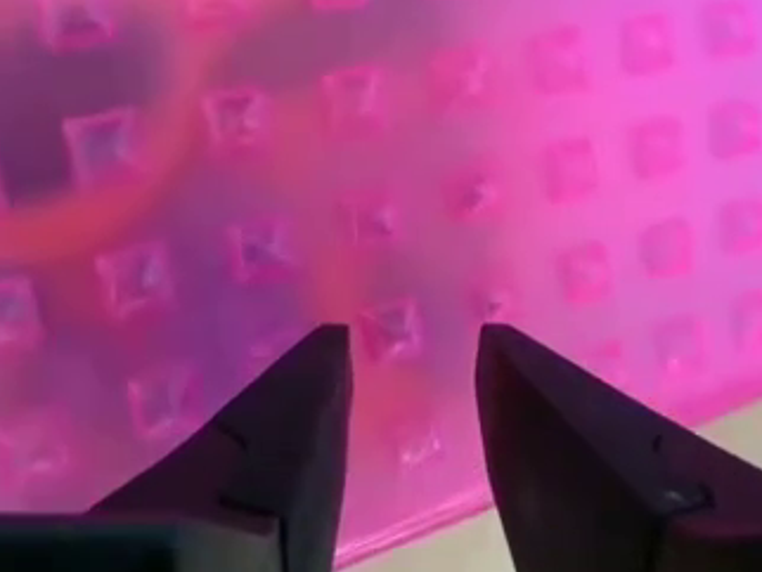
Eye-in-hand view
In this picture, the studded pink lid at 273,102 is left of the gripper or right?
left
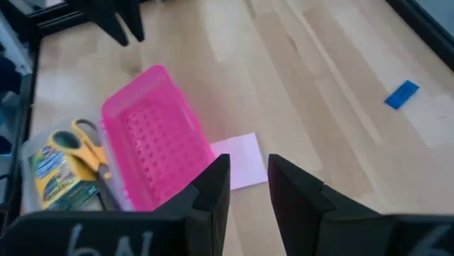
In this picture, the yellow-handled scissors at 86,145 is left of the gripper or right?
left
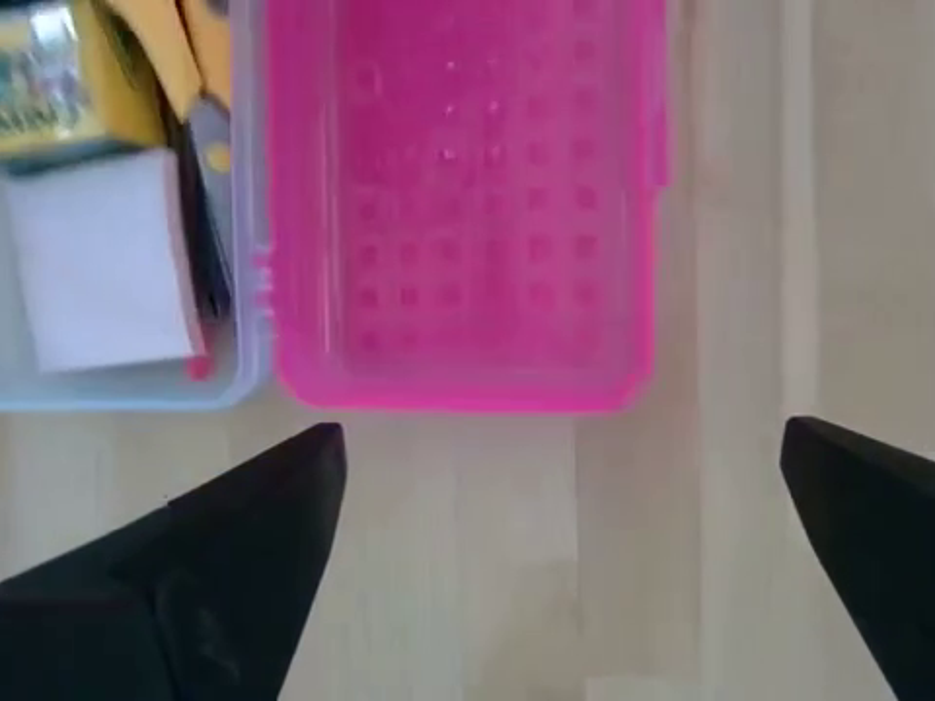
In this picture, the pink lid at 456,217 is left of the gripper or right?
left
